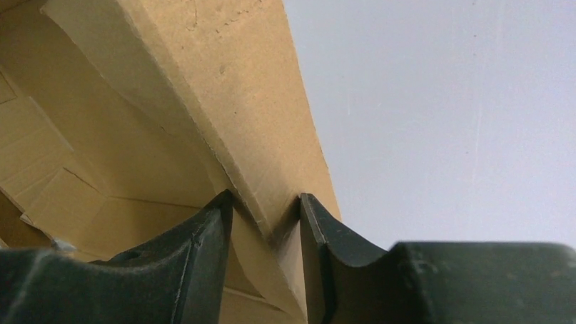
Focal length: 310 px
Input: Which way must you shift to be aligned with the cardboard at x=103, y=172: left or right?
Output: left
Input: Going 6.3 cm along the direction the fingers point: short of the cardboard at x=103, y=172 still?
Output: Yes.
